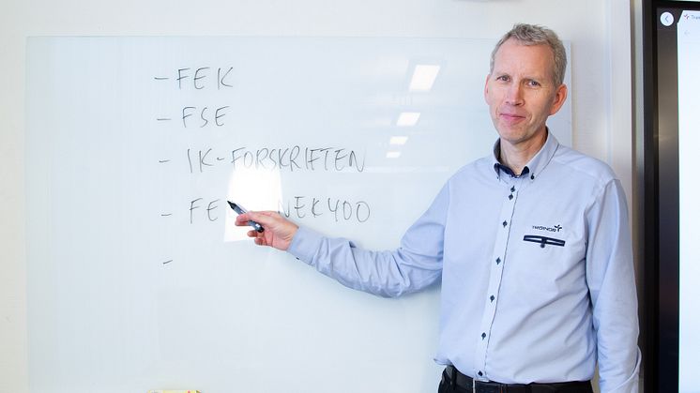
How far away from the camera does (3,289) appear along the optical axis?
1.55 metres

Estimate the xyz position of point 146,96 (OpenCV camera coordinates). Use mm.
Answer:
(-618, -306, 1540)

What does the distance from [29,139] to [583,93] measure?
5.63ft

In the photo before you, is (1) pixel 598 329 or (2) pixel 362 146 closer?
(1) pixel 598 329

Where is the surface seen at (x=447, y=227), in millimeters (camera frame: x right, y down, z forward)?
(267, 85, 1389)

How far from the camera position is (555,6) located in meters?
1.59

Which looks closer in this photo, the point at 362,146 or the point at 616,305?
the point at 616,305

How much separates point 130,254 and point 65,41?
2.23 feet

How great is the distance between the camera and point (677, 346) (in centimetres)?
151

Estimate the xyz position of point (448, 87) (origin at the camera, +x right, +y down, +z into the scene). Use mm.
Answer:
(304, -338, 1569)

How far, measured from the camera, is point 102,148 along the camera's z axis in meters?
1.54

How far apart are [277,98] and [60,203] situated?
73 centimetres

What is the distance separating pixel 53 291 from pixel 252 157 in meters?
0.73

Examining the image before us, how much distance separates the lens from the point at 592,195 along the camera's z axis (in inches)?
48.5

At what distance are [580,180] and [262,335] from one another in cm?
100

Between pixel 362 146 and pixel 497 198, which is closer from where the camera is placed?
pixel 497 198

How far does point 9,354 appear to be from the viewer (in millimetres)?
1548

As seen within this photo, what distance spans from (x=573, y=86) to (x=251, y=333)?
49.7 inches

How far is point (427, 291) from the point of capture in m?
1.56

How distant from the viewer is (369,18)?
1.56m

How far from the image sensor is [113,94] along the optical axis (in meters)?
1.54
